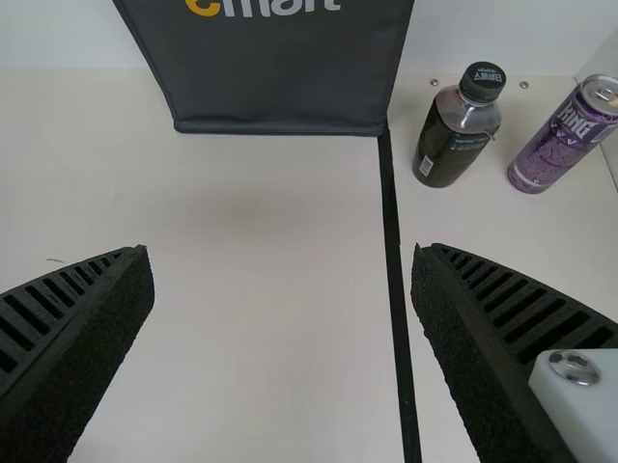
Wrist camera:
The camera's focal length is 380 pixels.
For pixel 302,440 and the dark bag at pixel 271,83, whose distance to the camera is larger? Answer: dark bag at pixel 271,83
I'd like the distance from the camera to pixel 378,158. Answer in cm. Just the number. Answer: 52.9
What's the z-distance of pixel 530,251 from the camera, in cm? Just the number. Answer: 47.2
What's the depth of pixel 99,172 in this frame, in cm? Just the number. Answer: 51.7
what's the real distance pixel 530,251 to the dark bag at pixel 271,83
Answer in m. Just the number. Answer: 0.385
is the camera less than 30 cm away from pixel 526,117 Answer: no
